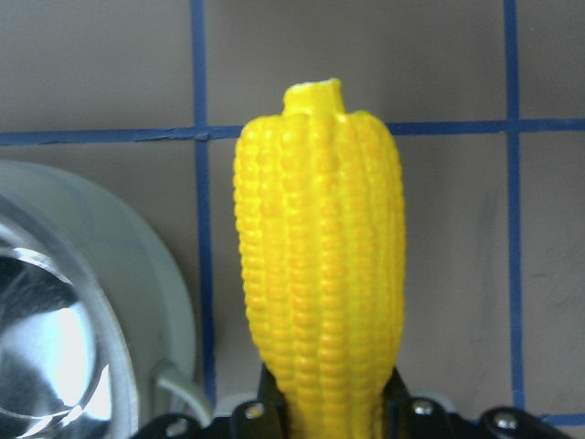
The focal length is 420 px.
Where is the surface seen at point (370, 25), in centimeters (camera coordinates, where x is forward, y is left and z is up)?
(32.3, -5.9, 14.9)

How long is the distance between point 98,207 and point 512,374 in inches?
12.86

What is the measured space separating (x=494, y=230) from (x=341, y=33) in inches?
7.56

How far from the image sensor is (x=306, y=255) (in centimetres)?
11.3

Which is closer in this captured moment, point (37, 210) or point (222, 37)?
point (37, 210)

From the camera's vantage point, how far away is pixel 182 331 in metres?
0.275

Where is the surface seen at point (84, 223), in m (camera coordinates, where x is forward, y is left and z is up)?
(0.219, 0.108, -0.001)

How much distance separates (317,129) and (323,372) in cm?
6.7

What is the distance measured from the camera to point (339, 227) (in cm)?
11.2

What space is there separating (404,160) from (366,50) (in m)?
0.088

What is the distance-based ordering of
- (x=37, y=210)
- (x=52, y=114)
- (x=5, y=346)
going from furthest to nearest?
1. (x=52, y=114)
2. (x=5, y=346)
3. (x=37, y=210)

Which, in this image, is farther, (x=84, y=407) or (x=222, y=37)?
(x=222, y=37)

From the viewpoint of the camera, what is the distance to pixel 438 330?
1.091 ft

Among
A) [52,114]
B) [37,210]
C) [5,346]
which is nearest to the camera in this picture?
[37,210]

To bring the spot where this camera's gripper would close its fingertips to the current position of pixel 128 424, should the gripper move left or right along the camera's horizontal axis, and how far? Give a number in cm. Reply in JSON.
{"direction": "left", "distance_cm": 8.9}

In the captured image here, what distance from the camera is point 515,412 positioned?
10.6 cm

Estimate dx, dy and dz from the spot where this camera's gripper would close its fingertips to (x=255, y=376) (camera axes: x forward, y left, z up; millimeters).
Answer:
(171, 42, -63)

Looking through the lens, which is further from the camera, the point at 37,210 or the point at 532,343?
the point at 532,343

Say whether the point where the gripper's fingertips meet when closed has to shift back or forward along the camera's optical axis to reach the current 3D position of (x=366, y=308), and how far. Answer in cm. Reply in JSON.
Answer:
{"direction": "back", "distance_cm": 4.4}

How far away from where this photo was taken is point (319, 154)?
11.0cm

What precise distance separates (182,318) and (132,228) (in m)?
0.067

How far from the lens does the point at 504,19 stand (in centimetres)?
32.5

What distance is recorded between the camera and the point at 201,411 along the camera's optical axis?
0.208 m

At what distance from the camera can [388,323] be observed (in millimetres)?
121

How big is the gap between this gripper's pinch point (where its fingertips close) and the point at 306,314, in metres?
0.056

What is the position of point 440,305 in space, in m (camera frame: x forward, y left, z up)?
(0.332, -0.114, -0.066)

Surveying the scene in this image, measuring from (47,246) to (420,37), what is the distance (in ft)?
0.953
